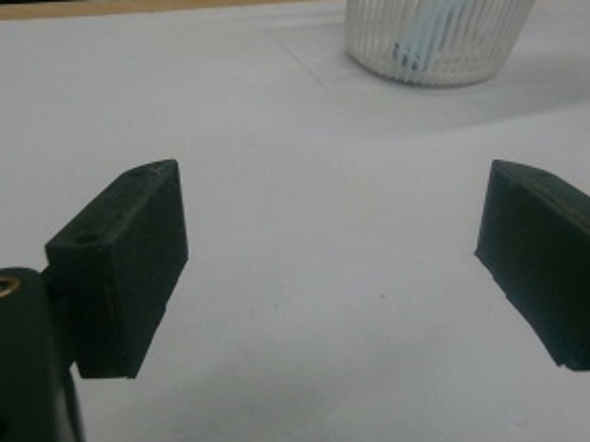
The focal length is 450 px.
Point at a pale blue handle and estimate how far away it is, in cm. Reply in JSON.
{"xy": [431, 21], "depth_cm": 28.0}
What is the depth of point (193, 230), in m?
0.195
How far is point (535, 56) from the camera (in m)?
0.381
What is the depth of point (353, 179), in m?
0.230
